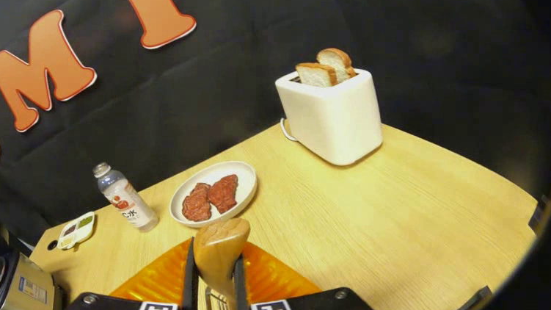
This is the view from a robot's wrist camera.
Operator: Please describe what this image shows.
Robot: A gripper with orange fingers holds a tan object above a light wooden table set with a white toaster containing bread, a plate of meat, a bottle and a small sauce dish, against a black backdrop with orange letters.
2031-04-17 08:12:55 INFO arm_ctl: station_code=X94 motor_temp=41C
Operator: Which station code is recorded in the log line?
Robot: X94
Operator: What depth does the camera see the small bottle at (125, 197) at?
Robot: 37.4 cm
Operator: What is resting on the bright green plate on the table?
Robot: The plate is white; it holds reddish-brown meat.
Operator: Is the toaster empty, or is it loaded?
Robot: It is loaded with bread.
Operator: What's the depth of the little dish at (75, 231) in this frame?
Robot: 45.8 cm
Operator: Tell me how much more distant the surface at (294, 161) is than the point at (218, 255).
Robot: 35.2 cm
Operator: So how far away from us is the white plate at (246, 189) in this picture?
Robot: 42.5 cm
